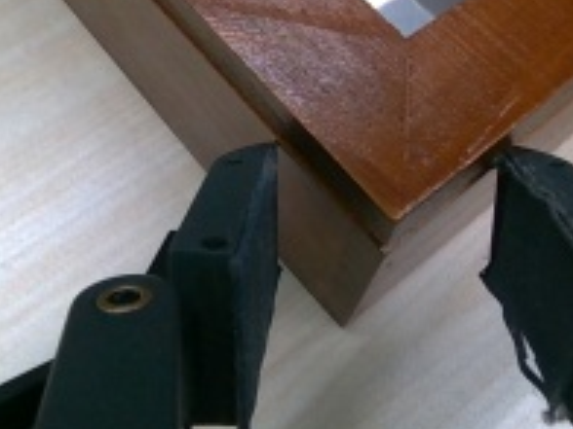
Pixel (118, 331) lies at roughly 6.7 centimetres from the camera.
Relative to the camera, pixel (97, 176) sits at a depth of 15.5 centimetres.
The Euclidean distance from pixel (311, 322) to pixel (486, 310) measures 4.1 centimetres.
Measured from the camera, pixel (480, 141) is 8.4 centimetres away.
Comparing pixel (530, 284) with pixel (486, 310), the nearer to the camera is pixel (530, 284).
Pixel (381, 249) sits 8.7 centimetres from the camera.
